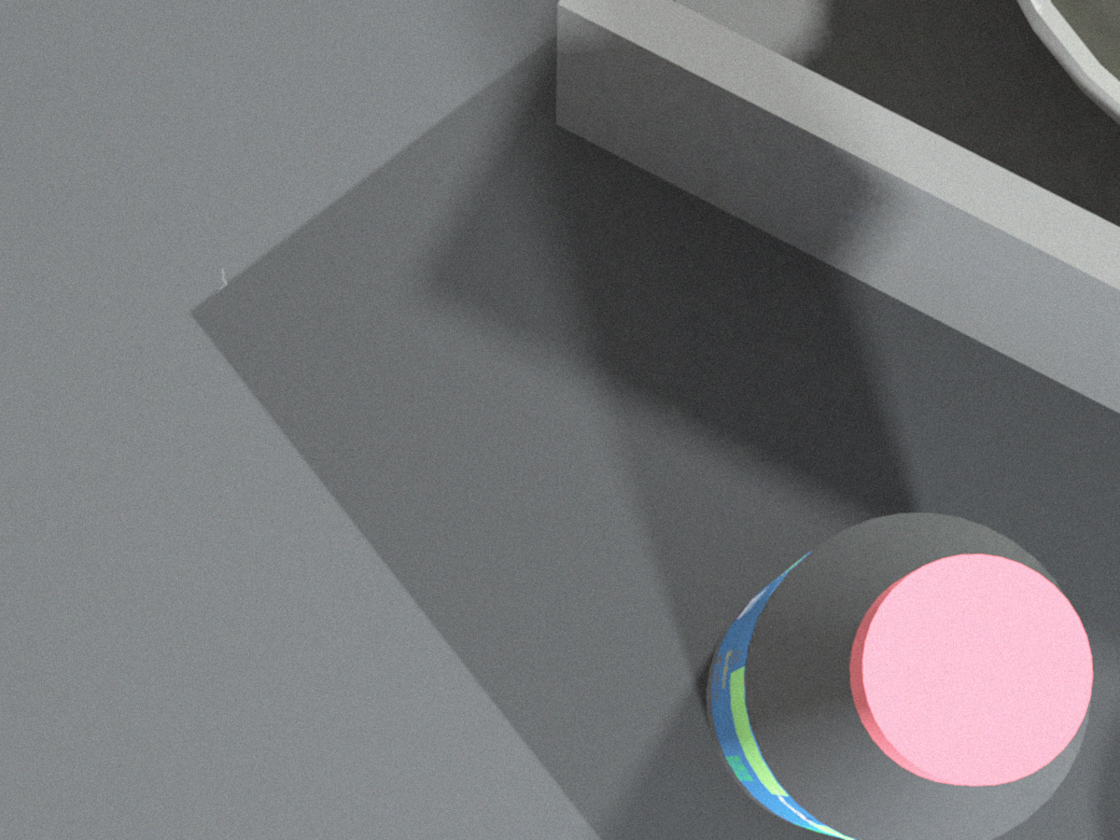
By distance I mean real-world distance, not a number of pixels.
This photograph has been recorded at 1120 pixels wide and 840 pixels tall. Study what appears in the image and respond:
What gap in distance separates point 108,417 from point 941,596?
208 mm

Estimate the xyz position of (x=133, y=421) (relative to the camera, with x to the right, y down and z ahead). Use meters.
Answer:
(-0.084, 0.000, 0.459)

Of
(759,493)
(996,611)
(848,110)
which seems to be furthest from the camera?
(759,493)

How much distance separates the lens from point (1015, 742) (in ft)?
0.993

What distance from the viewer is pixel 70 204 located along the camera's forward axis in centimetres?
46.5

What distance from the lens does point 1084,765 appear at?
45.0cm

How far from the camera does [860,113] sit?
0.391m

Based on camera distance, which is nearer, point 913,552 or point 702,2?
point 913,552

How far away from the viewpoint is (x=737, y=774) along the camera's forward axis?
0.429m

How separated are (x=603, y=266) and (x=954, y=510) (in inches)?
3.31

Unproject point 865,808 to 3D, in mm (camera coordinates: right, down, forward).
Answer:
(44, 56, 337)

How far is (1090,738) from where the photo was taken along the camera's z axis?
0.450 metres

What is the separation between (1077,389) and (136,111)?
0.640 feet

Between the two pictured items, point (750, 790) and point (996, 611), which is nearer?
point (996, 611)

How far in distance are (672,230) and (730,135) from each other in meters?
0.052

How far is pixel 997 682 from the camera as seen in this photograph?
304 mm

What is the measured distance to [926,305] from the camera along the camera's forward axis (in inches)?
17.97
